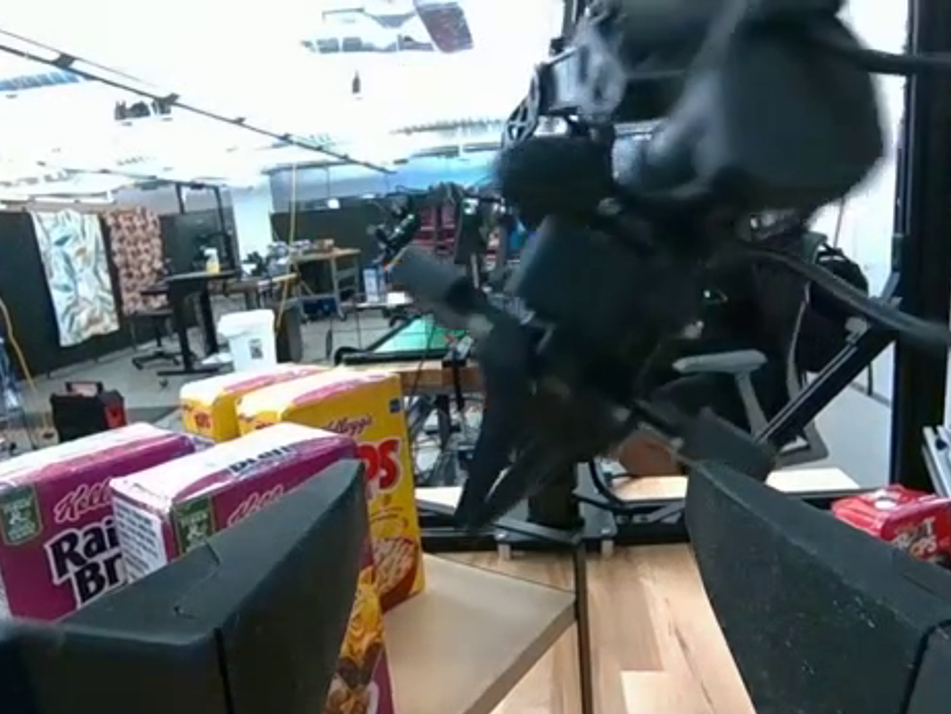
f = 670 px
The lateral offset of the yellow cereal box located at <211, 395> from the gripper fingertips is 5.6 inches left.
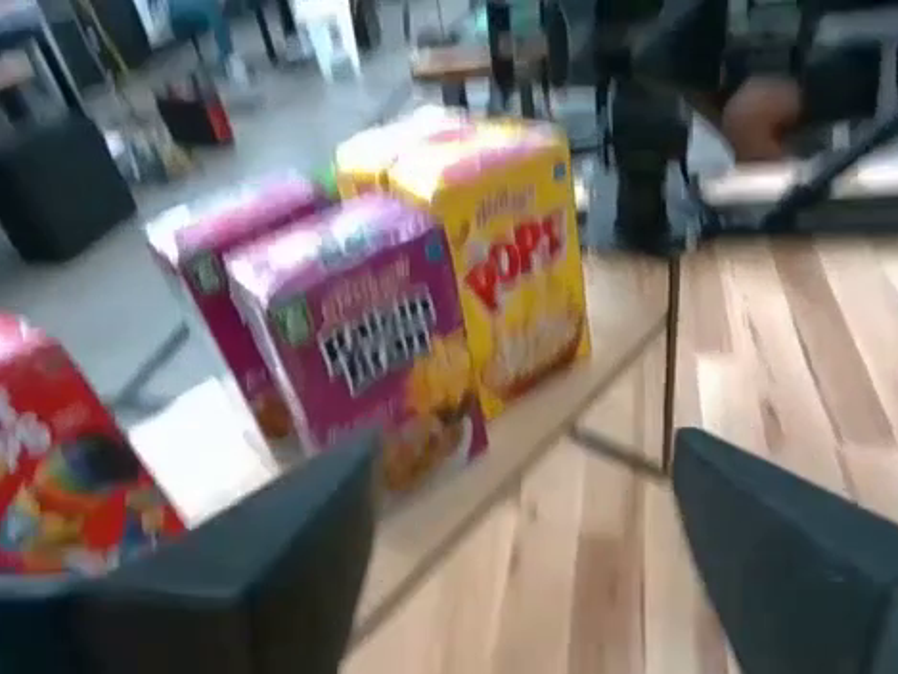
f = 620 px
The lateral offset of the magenta Raisin Bran box located at <345, 284> from the gripper fingertips is 2.2 inches left.
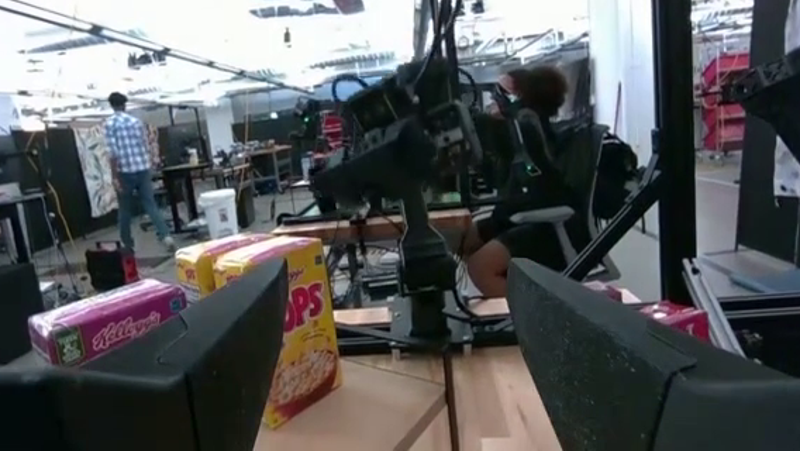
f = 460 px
The lateral offset of the magenta box located at <95, 324> from the gripper fingertips is 5.9 inches left.
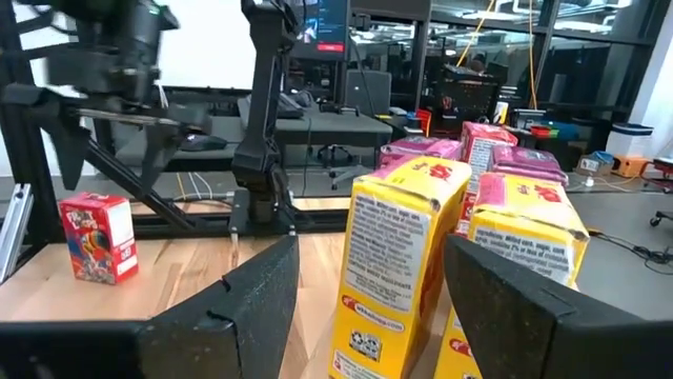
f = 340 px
The lateral offset of the pink box located at <414, 145> from the gripper fingertips is 1.6 inches right.
